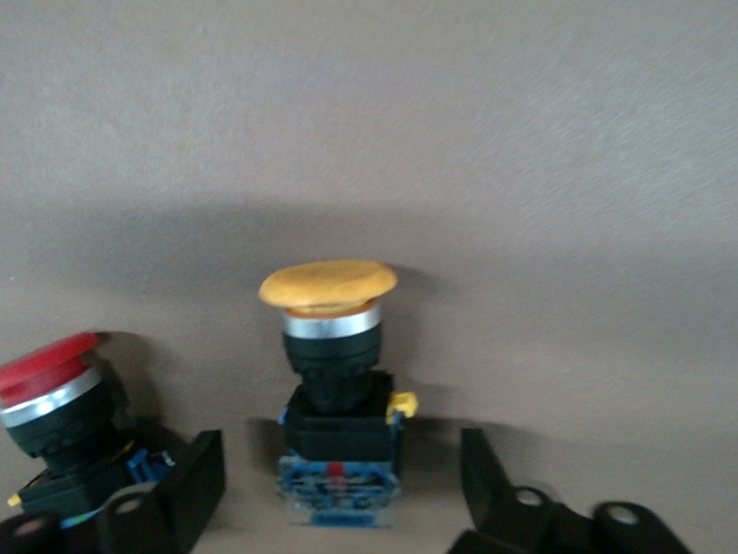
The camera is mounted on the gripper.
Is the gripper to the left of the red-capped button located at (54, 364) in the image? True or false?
false

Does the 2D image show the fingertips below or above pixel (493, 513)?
above

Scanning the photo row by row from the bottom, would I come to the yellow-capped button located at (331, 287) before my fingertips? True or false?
false

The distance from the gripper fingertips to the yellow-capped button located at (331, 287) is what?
7.1 centimetres

